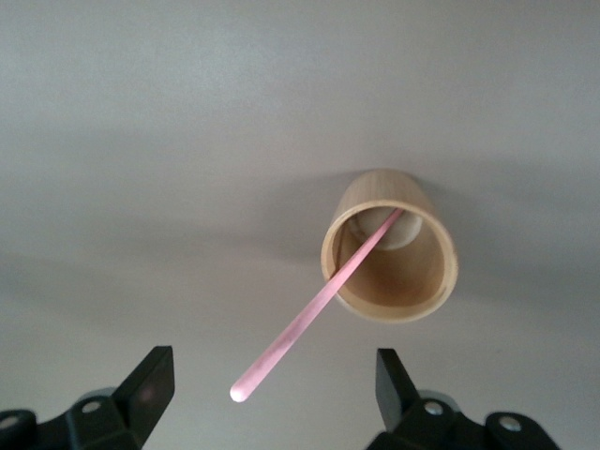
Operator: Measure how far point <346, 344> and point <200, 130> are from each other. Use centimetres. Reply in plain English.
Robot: The real-world distance between point <346, 344> and point <200, 130> is approximately 26.5 centimetres.
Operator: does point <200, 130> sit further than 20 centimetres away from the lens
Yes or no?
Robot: yes
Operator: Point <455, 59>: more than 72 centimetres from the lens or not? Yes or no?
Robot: no
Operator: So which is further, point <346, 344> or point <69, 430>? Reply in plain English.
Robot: From the camera's viewpoint, the farther of point <346, 344> and point <69, 430> is point <346, 344>.
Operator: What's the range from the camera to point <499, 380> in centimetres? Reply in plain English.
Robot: As far as I can tell, point <499, 380> is 36.9 centimetres from the camera.
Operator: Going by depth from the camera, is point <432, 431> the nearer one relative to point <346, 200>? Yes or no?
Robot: yes
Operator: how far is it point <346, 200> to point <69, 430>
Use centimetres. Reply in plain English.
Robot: The distance of point <346, 200> from point <69, 430> is about 20.7 centimetres.
